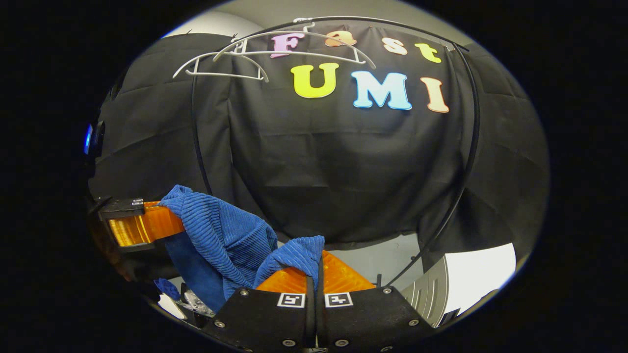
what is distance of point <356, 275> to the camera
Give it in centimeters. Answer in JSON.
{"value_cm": 8.9}
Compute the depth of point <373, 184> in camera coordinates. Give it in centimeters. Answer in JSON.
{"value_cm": 89.3}
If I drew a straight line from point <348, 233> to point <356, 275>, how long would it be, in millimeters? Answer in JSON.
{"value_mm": 1041}
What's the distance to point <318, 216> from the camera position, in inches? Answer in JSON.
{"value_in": 40.4}
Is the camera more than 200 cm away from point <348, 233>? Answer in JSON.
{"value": false}
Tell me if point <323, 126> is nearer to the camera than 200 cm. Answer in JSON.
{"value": true}
